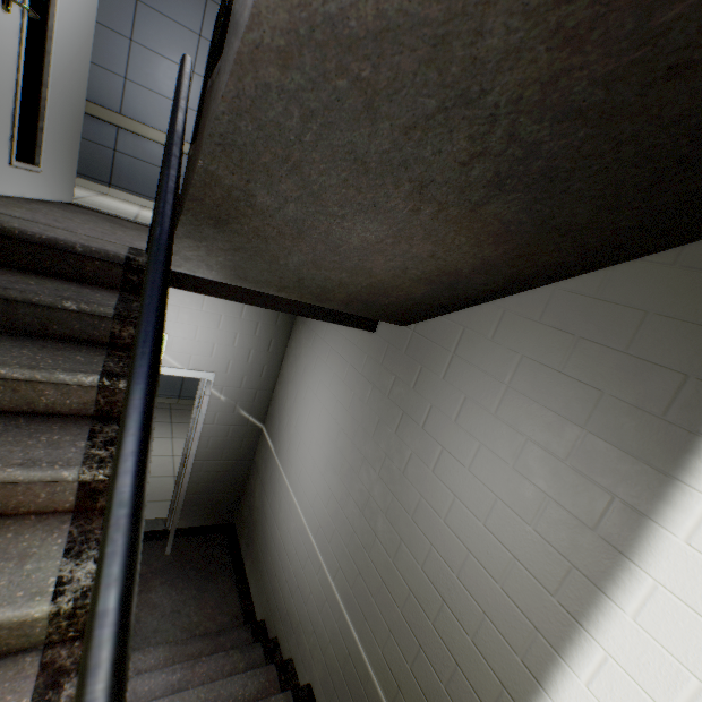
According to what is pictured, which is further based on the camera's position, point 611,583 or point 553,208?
point 611,583

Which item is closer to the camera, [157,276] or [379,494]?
[157,276]

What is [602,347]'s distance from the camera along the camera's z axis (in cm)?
145

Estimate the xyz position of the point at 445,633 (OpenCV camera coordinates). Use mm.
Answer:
(484, 1451, 1854)

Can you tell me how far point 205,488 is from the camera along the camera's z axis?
14.8ft

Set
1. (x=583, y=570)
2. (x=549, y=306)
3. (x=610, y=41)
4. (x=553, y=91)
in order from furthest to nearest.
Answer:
(x=549, y=306) → (x=583, y=570) → (x=553, y=91) → (x=610, y=41)

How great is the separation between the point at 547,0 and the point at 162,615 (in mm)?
4861

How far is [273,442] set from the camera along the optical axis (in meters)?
4.19

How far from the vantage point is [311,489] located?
128 inches

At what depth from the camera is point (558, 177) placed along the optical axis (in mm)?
978

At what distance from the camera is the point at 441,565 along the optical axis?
1.94 metres

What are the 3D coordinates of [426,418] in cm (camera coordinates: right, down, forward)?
(46, 41, 220)

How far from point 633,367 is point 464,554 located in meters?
1.18

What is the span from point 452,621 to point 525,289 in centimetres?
170

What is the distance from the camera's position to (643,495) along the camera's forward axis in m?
1.27

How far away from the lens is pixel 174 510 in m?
4.41

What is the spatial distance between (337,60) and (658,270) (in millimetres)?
1341

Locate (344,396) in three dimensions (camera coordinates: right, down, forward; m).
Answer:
(-0.05, 0.39, 3.03)

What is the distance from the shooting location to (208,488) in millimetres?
4540

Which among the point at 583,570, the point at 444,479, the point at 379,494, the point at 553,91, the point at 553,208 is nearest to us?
the point at 553,91

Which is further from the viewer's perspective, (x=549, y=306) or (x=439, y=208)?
(x=549, y=306)

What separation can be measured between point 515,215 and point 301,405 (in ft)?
9.58

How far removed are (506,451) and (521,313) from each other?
0.67 metres
